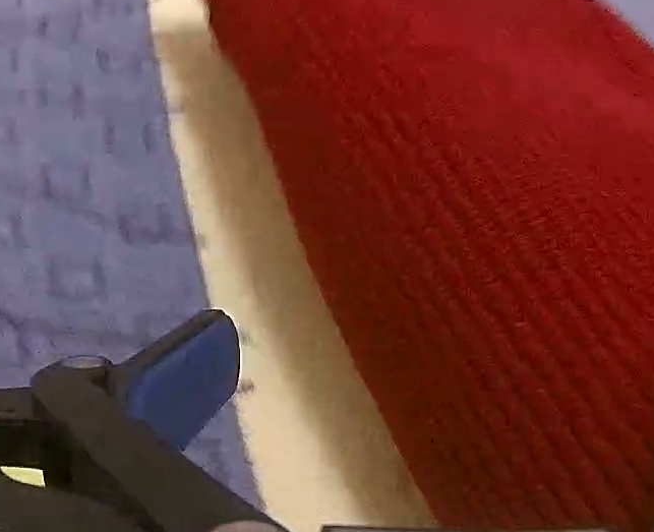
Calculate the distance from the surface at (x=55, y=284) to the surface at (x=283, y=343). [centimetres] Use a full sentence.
The surface at (x=283, y=343) lies at a distance from the surface at (x=55, y=284) of about 7.6 cm.

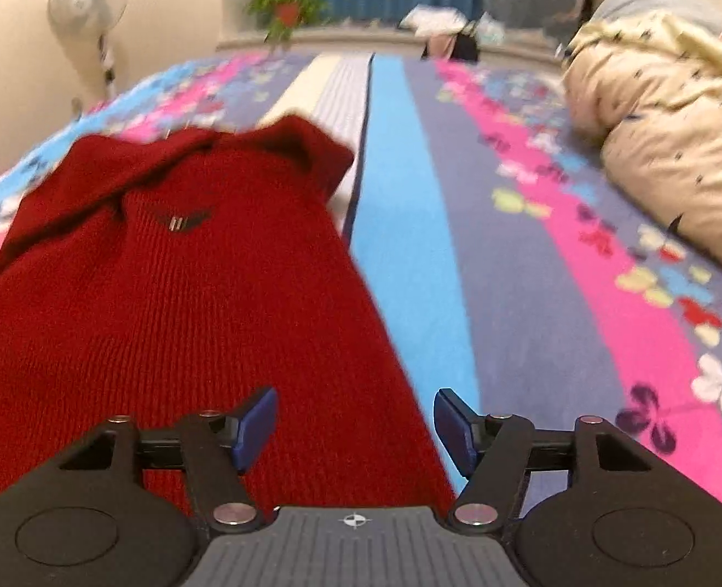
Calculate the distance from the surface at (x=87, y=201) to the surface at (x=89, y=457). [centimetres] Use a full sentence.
The surface at (x=89, y=457) lies at a distance from the surface at (x=87, y=201) of about 42.1 cm.

